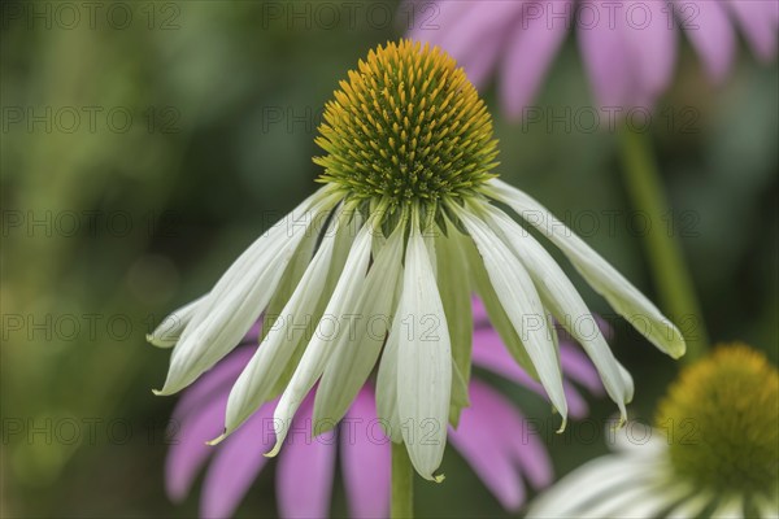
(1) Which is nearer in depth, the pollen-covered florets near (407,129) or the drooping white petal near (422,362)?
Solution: Going with the drooping white petal.
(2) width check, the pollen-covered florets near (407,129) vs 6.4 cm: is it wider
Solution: No
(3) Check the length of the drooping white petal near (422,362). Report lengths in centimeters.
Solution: It measures roughly 3.9 cm.
